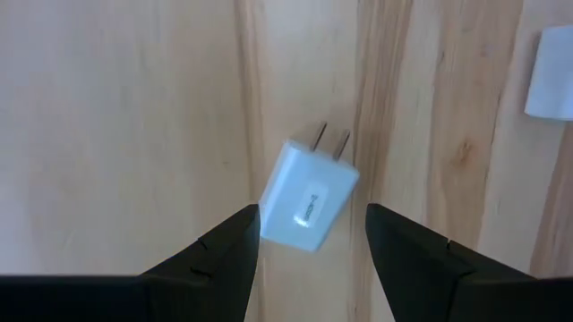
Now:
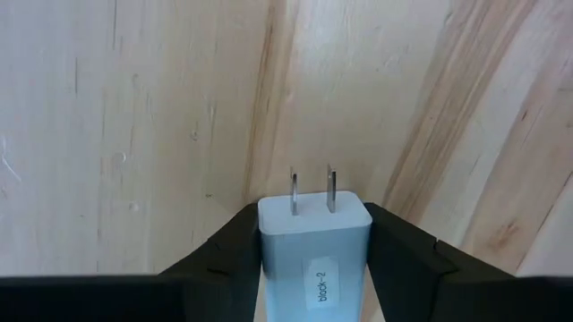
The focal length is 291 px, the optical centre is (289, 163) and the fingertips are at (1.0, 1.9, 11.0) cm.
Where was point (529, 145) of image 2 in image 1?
[455, 78]
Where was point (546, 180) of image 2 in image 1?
[480, 103]
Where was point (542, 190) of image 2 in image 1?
[480, 111]
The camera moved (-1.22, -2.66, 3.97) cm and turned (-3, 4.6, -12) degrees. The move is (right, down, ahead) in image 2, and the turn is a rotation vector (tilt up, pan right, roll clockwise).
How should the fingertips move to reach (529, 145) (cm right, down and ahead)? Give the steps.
Match in image 1: (455, 78)
Lens distortion: small
Without the rotation = (455, 78) rotated by (3, -4.6, 12) degrees = (442, 99)
Disparity in x = 442 - 529 = -87 px
Pixels from centre = 442 - 289 = 153 px
Depth = (focal length * move right - pixels from centre * move ahead) / disparity = (291 * (-1.22) - 153 * 3.97) / (-87) = (-355.02 - 607.41) / (-87) = -962.43 / (-87) = 11.1 cm
Right of the camera = (x - centre x) * depth / focal length = (529 - 289) * 11.1 / 291 = 9.2 cm
Down from the camera = (y - centre y) * depth / focal length = (145 - 163) * 11.1 / 291 = -0.7 cm
From the fingertips = (right, down, depth) - fingertips = (9.2, -0.7, 11.1) - (1.0, 1.9, 11.0) = (8.2, -2.6, 0.1) cm
Would the fingertips close on that exact spot? no
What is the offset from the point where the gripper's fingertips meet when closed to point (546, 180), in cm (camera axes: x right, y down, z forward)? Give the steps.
Match in image 1: (480, 103)
Lens distortion: small
Without the rotation = (480, 103) rotated by (3, -4.6, 12) degrees = (459, 128)
Disparity in x = 459 - 546 = -87 px
Pixels from centre = 459 - 289 = 170 px
Depth = (focal length * move right - pixels from centre * move ahead) / disparity = (291 * (-1.22) - 170 * 3.97) / (-87) = (-355.02 - 674.9) / (-87) = -1029.92 / (-87) = 11.8 cm
Right of the camera: about 10.6 cm
Down from the camera: about 0.7 cm
From the fingertips = (right, down, depth) - fingertips = (10.6, 0.7, 11.8) - (1.0, 1.9, 11.0) = (9.6, -1.2, 0.8) cm
Would the fingertips close on that exact spot? no
